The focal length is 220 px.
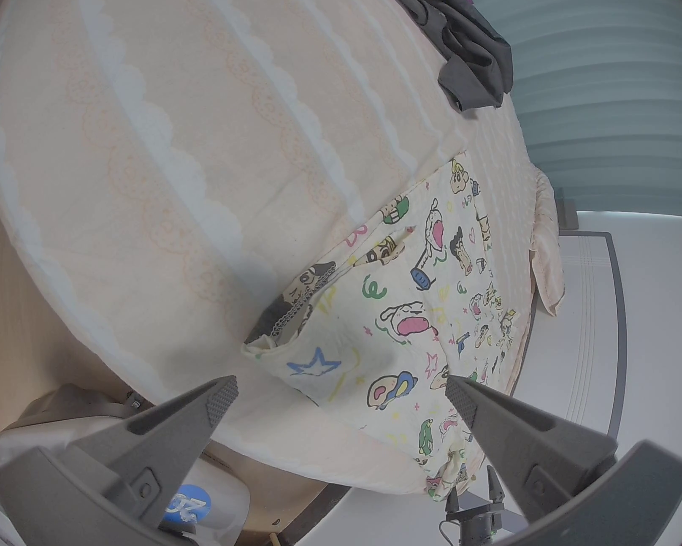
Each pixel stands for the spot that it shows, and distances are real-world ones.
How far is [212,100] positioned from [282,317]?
11.8cm

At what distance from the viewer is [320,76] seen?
0.385ft

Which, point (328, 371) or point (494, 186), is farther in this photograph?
point (494, 186)

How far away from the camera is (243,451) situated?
0.106 meters

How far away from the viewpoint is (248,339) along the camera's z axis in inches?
4.01

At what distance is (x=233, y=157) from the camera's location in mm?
92

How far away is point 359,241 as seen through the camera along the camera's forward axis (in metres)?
0.141

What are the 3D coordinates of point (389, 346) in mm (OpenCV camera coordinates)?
(34, 52, 147)

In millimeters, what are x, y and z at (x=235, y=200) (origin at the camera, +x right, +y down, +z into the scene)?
(-50, -34, 95)

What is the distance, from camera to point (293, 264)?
115mm

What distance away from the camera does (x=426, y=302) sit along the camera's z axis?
0.174 metres

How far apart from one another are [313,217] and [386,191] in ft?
0.229

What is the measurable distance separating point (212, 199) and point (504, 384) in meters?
0.877

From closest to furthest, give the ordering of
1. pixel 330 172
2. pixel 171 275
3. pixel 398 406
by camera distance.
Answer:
1. pixel 171 275
2. pixel 330 172
3. pixel 398 406

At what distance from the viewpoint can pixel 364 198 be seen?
14.6 cm

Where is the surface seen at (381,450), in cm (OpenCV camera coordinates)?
(4.0, 17.6, 17.8)

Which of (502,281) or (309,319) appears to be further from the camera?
(502,281)

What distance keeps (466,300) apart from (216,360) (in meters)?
0.270

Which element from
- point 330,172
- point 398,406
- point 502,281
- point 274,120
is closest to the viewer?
point 274,120

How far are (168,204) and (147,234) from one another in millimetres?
16

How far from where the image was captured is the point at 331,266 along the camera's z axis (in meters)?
0.129

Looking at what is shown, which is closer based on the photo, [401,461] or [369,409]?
[369,409]

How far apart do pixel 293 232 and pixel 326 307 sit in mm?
44
